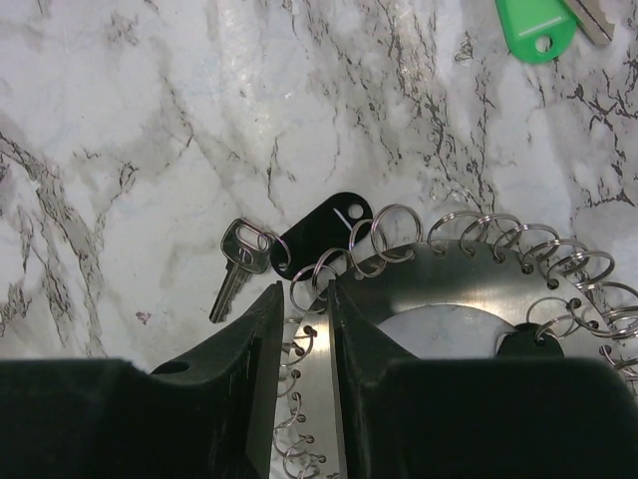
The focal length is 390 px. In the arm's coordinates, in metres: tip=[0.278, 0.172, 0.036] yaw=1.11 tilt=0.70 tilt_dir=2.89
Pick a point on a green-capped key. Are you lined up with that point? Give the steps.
Green-capped key: at (539, 27)
Going straight down, the gripper lands at: (315, 278)
Error right in the image: about 0.081 m
Error up in the image: about 0.095 m
Image right, in the arm's axes = (cos(yaw), sin(yaw)) = (cos(1.11), sin(1.11)) = (0.445, 0.896)
Image up, in the arm's axes = (-sin(yaw), cos(yaw)) = (-0.896, 0.445)
Move = error right * image right + error up * image up = 0.081 * (0.445, 0.896) + 0.095 * (-0.896, 0.445) = (-0.049, 0.115) m
Target = tip + move = (0.278, 0.172) + (-0.049, 0.115) = (0.229, 0.287) m
Length of the move = sqrt((-0.049)^2 + 0.115^2) = 0.125 m
Lined up (within 0.02 m)? 0.125 >= 0.02, so no
